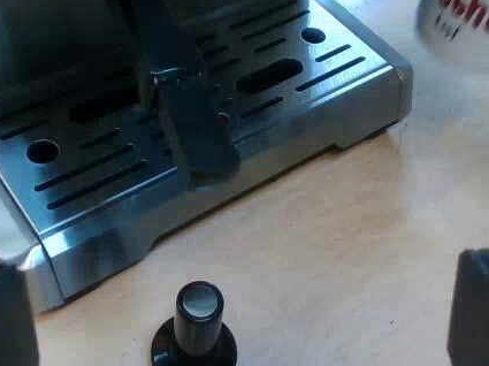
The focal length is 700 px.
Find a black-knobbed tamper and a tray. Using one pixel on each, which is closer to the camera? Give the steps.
Black-knobbed tamper: pixel (193, 341), depth ≈ 36.6 cm
Tray: pixel (94, 166), depth ≈ 42.0 cm
Compare the depths: 36.6 < 42.0
Closer to the camera: black-knobbed tamper
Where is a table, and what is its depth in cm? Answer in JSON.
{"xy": [364, 228], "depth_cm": 47.8}
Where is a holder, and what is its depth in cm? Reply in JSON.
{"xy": [174, 96], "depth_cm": 27.1}
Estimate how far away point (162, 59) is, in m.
0.28
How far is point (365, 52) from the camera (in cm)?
51.1
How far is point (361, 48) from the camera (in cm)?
51.4
